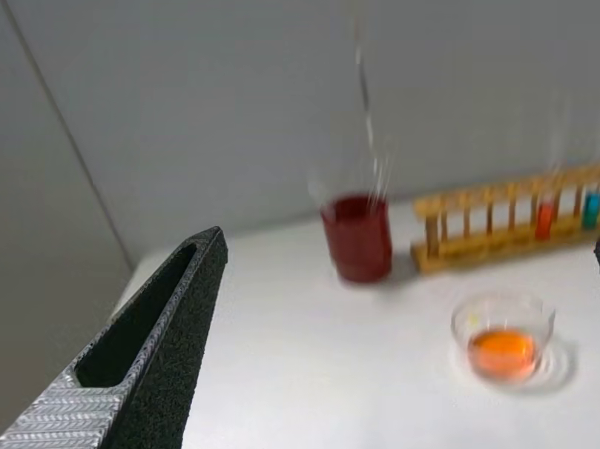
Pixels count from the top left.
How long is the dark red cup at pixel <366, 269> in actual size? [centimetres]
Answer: 10.9 centimetres
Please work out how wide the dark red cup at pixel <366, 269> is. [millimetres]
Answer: 73 millimetres
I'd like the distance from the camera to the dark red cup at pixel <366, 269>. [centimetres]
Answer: 56.3 centimetres
